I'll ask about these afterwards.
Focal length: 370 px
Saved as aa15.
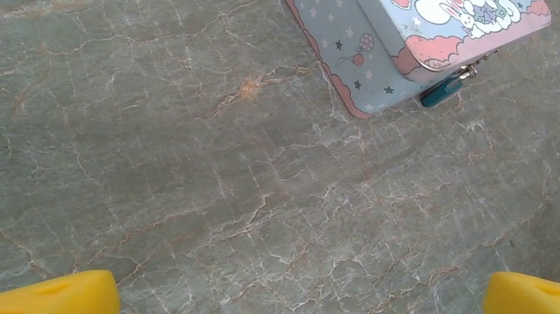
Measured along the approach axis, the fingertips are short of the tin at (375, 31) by 16 cm.
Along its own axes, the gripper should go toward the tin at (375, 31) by 4 cm right and 4 cm up.
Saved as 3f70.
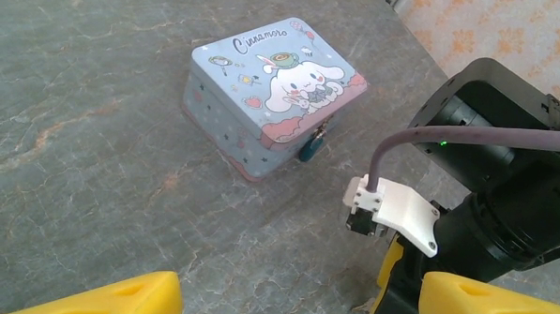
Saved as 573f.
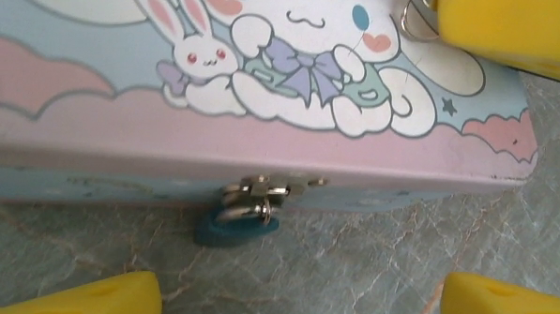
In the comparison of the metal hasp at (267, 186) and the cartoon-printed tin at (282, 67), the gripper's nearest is the metal hasp.
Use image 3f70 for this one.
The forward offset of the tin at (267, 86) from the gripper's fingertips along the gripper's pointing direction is 28 cm.
